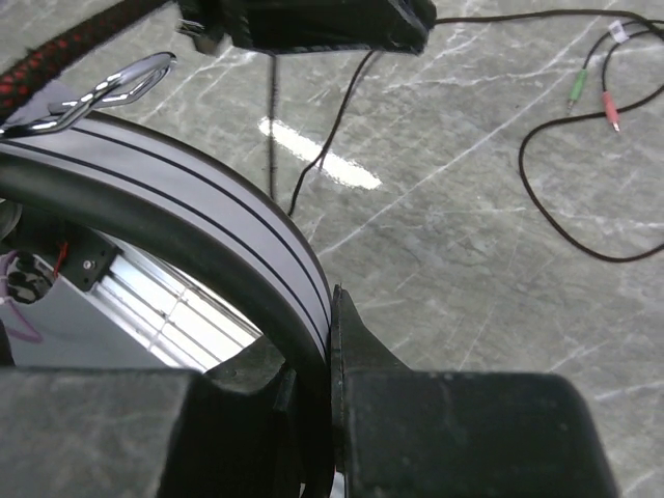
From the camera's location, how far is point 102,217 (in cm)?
6.8

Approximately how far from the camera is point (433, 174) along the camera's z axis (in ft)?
1.45

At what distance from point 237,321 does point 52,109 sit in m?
0.41

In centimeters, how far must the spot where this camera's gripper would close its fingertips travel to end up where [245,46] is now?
12.3

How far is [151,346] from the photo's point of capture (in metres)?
0.48

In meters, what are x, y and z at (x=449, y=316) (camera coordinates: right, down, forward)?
(0.115, 0.073, 0.425)

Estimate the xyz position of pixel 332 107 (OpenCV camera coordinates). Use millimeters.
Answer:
(-8, -161, 471)

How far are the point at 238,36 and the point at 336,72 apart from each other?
314 mm

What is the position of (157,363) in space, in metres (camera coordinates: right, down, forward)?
(-0.217, 0.139, 0.482)

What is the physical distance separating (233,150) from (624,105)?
0.43 meters

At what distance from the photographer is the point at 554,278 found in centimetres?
40.9

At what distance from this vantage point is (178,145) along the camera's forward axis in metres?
0.09

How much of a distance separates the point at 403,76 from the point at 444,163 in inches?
4.41

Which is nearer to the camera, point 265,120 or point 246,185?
point 246,185

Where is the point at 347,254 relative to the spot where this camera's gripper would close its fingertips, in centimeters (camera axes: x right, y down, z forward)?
(1.4, -1.0, 30.3)

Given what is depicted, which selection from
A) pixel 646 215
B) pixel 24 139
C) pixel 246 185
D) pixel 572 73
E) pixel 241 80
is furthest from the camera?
pixel 241 80

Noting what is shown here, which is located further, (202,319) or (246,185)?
(202,319)

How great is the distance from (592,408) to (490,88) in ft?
1.12

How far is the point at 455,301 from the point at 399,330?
0.217 feet

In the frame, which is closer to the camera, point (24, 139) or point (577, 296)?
point (24, 139)

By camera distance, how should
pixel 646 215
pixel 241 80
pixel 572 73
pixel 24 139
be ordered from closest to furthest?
pixel 24 139 < pixel 646 215 < pixel 572 73 < pixel 241 80

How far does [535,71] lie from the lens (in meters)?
0.43

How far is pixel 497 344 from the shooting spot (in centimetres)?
41.4

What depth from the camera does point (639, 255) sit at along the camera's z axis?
395mm

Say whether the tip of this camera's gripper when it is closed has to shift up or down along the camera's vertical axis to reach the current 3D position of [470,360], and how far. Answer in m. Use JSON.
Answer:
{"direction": "down", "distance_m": 0.098}

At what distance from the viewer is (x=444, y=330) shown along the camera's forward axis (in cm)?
42.5

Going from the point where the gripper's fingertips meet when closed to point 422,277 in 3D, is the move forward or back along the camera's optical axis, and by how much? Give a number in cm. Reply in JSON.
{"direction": "forward", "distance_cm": 28.5}
